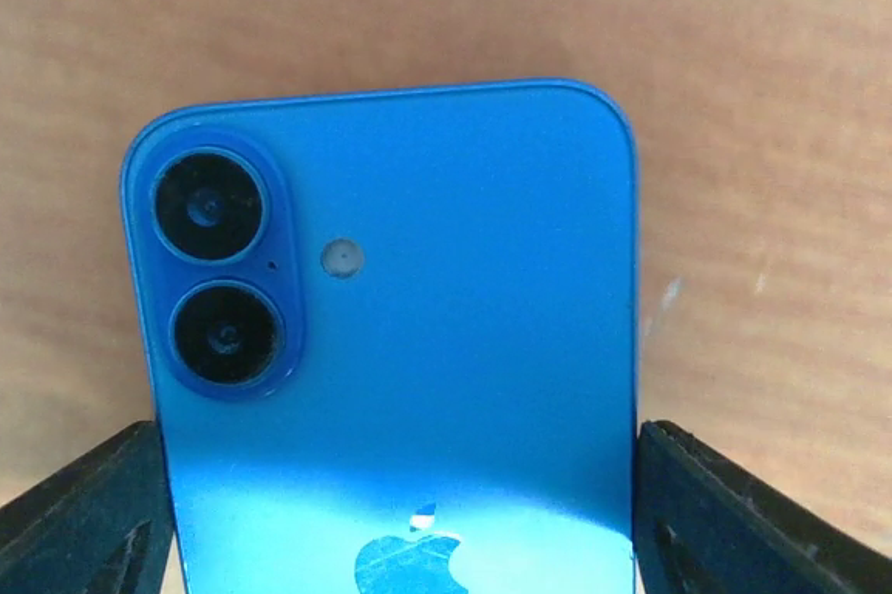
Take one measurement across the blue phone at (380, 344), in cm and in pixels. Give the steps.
Actual span: about 6.8 cm
Edges: (146, 344), (636, 344)
Apparent span = 636 - 146 = 490 px
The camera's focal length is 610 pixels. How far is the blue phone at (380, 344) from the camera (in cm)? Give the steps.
Depth = focal length * actual span / apparent span = 610 * 6.8 / 490 = 8.5 cm
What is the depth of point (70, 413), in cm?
9.5
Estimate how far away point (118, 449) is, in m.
0.08
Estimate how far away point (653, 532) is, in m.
0.09
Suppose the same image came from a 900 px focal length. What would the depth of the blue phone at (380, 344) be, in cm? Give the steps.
Depth = focal length * actual span / apparent span = 900 * 6.8 / 490 = 12.5 cm
